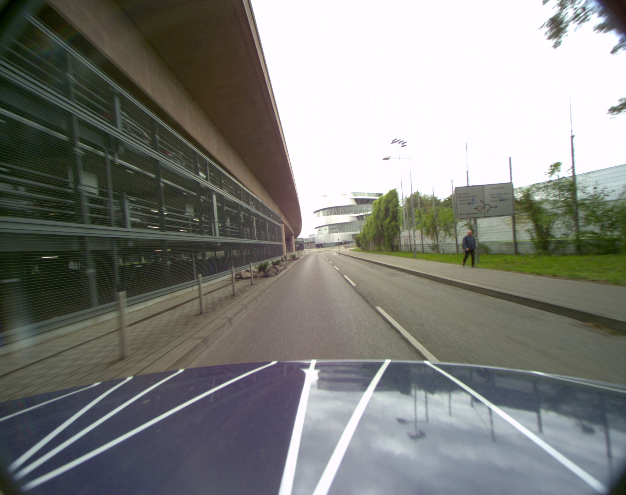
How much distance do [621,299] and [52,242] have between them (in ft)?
38.9

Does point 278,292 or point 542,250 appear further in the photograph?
point 542,250

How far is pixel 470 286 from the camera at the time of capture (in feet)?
23.2

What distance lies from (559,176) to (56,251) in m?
19.5

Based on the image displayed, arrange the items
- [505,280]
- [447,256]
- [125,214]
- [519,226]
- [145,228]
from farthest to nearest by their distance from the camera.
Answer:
[447,256], [519,226], [505,280], [145,228], [125,214]

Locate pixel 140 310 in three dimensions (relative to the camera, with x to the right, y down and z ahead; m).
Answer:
(-4.77, 1.65, 6.04)

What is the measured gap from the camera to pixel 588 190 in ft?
35.0

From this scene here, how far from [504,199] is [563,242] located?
374cm

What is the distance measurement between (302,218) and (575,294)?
6366cm

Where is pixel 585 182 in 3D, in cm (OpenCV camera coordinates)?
(1325, -328, 1075)

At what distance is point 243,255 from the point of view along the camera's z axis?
48.0ft

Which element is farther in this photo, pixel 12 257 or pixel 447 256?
pixel 447 256

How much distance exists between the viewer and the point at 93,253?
5195 mm

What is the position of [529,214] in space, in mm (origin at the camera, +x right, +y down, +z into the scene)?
(12534, -2043, 12818)

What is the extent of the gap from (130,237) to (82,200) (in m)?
1.24

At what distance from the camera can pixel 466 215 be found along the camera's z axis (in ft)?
39.0

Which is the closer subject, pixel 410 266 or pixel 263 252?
pixel 410 266

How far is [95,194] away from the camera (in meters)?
5.04

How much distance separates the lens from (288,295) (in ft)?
26.3

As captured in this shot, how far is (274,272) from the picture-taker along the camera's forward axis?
38.8 ft

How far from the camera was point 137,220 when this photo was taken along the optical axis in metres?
6.45

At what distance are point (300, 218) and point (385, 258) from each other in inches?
1898

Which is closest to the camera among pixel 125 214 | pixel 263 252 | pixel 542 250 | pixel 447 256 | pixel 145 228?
pixel 125 214
